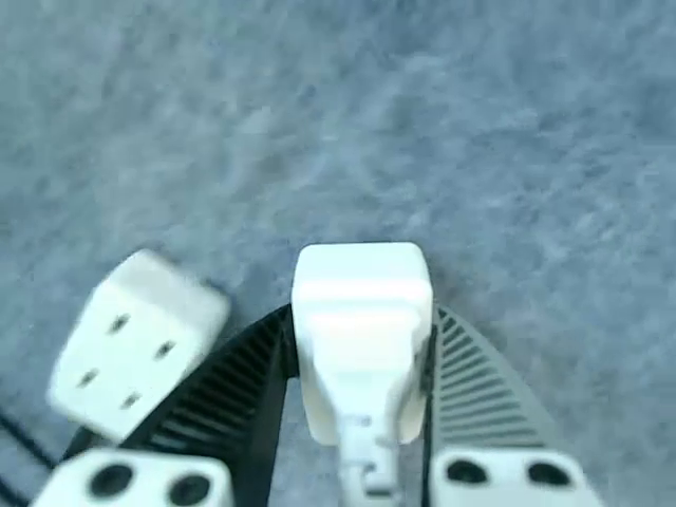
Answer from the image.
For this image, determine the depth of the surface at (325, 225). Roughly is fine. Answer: 12 cm
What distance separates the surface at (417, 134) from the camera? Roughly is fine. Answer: 11 cm
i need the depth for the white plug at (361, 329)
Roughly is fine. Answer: 11 cm
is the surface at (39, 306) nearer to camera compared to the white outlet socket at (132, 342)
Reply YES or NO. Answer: NO
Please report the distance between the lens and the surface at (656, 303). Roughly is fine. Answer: 12 cm
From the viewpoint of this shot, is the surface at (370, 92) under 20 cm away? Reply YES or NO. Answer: YES
